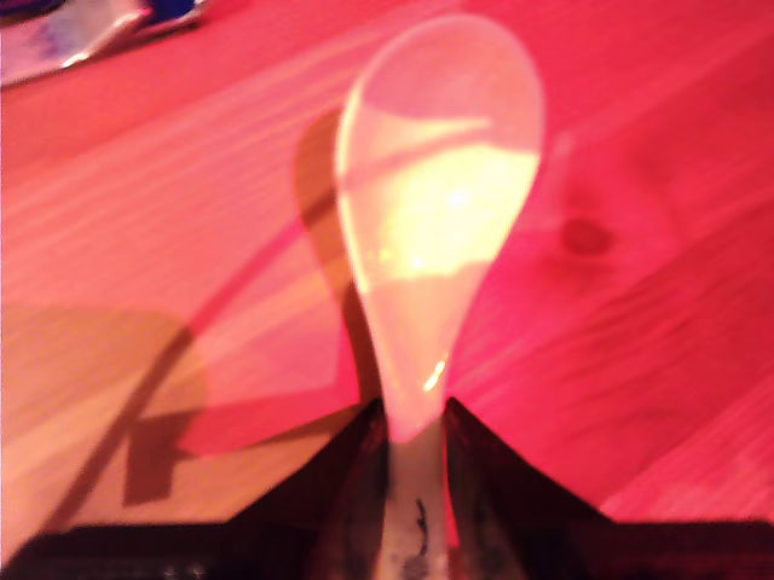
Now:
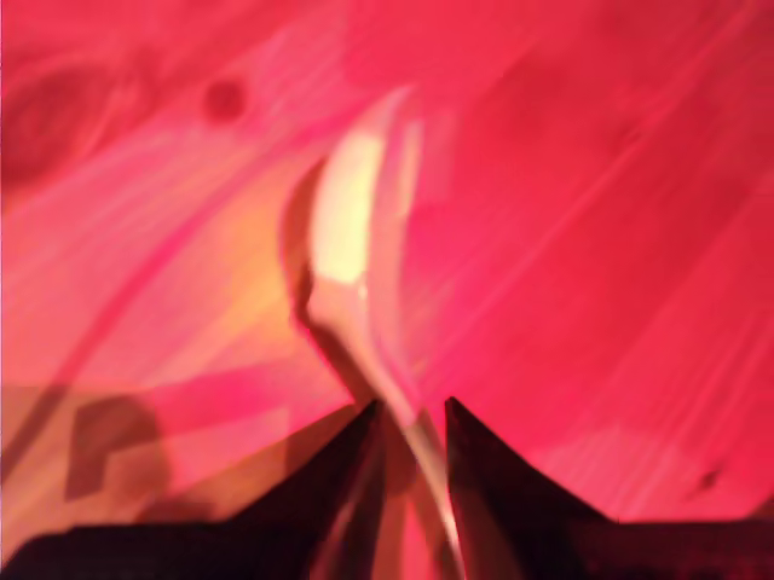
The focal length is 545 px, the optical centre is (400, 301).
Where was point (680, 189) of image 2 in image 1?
out of view
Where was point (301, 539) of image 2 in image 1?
on the gripper
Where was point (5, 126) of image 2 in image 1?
out of view
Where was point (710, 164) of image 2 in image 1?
out of view
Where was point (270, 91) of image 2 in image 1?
out of view
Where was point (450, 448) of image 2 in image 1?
on the gripper
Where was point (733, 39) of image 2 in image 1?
out of view
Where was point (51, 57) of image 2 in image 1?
out of view
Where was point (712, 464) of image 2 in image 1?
out of view
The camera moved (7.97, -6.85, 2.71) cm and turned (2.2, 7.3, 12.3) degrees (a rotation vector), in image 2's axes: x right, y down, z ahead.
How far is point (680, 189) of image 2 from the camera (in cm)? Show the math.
Same point in image 1: out of view, so can't triangulate
Estimated depth ≈ 20.0 cm
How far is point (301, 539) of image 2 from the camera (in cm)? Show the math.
Same point in image 1: it moves with the camera, so can't triangulate
Estimated depth ≈ 6.9 cm
